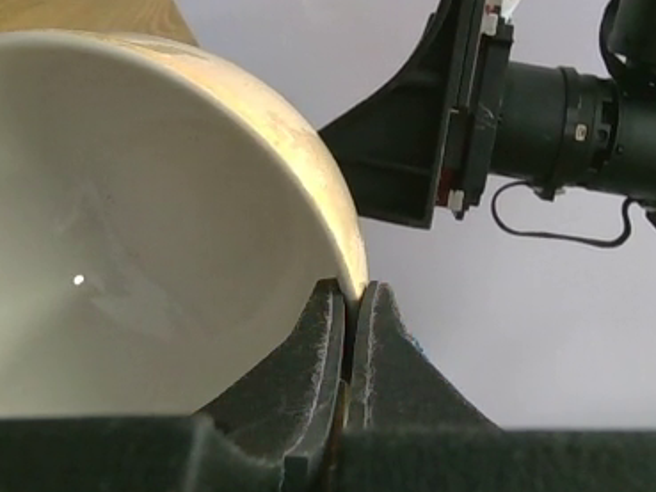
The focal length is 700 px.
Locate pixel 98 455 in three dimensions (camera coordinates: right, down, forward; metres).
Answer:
(-0.011, 0.010, 0.034)

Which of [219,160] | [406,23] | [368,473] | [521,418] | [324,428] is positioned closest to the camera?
[368,473]

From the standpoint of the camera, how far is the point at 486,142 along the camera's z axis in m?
0.301

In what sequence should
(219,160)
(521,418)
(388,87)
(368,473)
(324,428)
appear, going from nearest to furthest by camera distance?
(368,473), (324,428), (219,160), (388,87), (521,418)

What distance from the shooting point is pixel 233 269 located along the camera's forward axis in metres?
0.181

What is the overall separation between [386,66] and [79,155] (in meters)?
0.469

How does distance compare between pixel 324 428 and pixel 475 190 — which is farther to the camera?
pixel 475 190

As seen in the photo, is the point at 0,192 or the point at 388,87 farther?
the point at 388,87

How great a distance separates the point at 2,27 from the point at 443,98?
0.698ft

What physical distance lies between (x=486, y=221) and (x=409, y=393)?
597 mm

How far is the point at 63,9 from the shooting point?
0.393 metres

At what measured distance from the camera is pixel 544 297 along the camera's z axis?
2.308ft

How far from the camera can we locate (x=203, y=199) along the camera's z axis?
6.92 inches

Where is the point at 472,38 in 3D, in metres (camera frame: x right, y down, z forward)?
(0.058, -0.083, 0.272)

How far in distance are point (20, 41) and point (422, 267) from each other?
1.959 ft

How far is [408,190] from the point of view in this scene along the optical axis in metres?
0.297

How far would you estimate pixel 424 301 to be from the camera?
0.721 metres

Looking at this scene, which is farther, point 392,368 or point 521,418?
point 521,418

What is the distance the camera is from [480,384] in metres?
0.768

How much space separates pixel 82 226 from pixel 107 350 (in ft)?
0.107

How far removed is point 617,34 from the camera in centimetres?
31.0

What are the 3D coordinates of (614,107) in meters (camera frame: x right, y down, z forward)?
(0.132, -0.064, 0.308)

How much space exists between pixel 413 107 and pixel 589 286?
473 millimetres
